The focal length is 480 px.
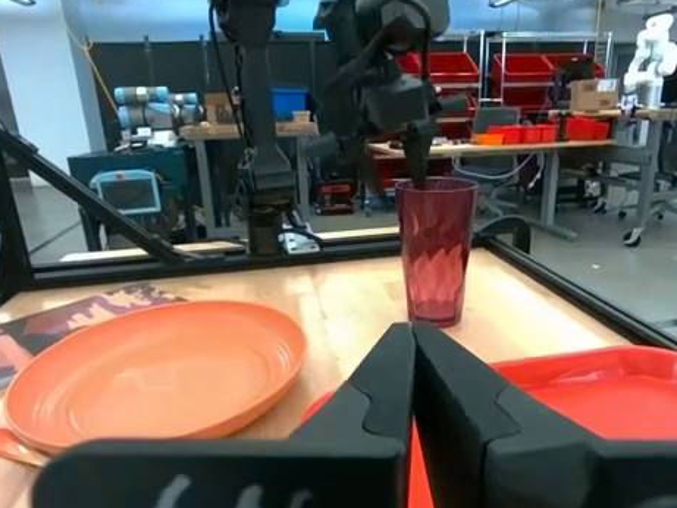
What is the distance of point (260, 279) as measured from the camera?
69.9 cm

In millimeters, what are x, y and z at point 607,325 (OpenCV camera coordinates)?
(300, 79, 511)

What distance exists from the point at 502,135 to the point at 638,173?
44.51 inches

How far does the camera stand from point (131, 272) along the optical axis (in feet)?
2.386

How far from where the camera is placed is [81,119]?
487.7 cm

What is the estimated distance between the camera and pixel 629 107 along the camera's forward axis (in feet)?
10.698

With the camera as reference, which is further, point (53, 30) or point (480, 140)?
point (53, 30)

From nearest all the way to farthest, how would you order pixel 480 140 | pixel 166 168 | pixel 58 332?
1. pixel 58 332
2. pixel 166 168
3. pixel 480 140

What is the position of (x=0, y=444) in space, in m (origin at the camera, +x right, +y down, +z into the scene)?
(-0.261, 0.147, 0.374)

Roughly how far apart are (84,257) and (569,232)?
3511 millimetres

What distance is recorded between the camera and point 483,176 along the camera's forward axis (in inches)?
150.15

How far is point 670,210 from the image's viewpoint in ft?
12.905

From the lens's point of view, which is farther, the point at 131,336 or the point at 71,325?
the point at 71,325

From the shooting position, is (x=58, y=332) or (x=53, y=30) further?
(x=53, y=30)

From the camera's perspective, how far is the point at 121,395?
1.423ft

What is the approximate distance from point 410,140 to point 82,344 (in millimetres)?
390

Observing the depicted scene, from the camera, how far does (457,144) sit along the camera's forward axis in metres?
3.504

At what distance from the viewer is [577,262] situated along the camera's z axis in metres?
3.079

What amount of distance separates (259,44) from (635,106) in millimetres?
3443

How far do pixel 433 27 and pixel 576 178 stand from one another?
427.7cm

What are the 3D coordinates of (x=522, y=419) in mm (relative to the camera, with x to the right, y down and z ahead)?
(24, 22, 60)

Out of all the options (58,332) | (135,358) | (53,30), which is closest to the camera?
(135,358)

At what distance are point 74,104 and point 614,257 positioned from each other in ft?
16.573
